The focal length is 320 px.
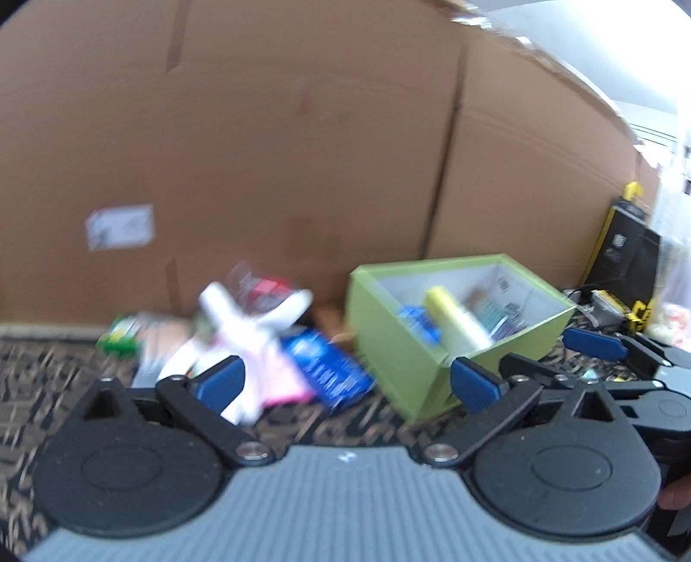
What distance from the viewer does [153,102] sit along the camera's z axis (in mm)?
242

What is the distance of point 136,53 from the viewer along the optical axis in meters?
0.208

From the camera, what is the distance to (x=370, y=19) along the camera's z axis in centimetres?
26.7

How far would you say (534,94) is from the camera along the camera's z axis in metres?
0.367

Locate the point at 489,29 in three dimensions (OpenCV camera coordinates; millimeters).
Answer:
(194, -338, 302)

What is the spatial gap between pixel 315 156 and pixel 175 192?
15.6 centimetres

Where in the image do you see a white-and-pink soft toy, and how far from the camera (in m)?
[255,342], 0.300 m

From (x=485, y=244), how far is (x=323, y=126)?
0.308 meters

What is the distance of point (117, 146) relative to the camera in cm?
24.8

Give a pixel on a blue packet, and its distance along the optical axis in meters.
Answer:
(324, 368), 0.322 meters

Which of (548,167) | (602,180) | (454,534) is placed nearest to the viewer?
(454,534)

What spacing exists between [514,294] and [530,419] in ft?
1.420

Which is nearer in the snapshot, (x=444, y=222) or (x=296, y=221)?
(x=296, y=221)

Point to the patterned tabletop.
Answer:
[52, 359]

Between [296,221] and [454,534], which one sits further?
[296,221]

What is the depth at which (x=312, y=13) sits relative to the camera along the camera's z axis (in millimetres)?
247

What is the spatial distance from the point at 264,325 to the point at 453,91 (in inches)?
14.10

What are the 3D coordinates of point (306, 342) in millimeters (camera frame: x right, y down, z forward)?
(-44, 70, 357)

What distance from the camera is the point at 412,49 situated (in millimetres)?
298

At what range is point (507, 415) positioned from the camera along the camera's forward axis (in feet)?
0.230
